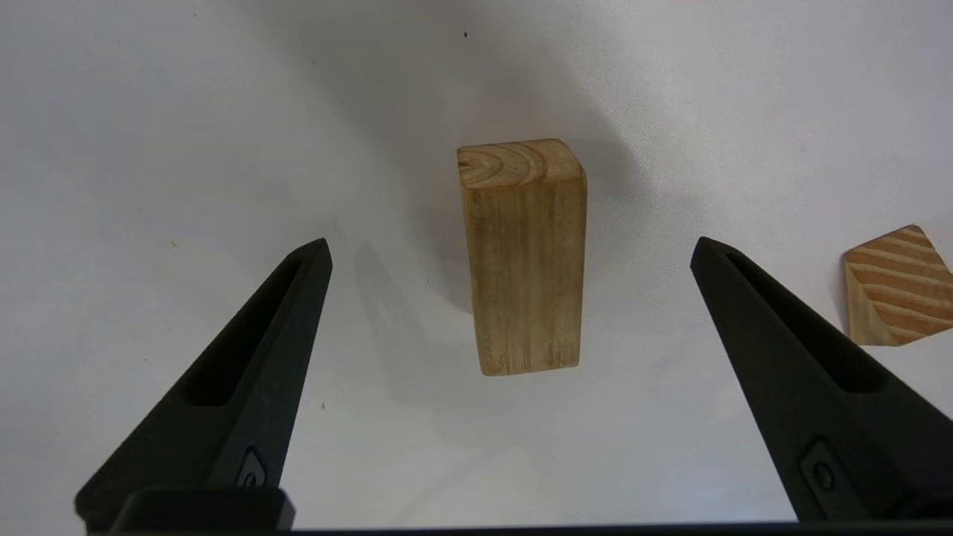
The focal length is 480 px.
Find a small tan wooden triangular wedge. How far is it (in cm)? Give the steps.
Pixel: (898, 274)
Edges: (895, 231), (903, 344)
Size in the image = sqrt((903 - 895)^2 + (344 - 231)^2) = 113 px
Real size: about 3.8 cm
Depth = focal length * real size / size in the image = 480 * 3.8 / 113 = 16.1 cm
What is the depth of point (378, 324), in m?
0.165
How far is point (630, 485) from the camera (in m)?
0.234
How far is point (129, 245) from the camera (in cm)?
14.1
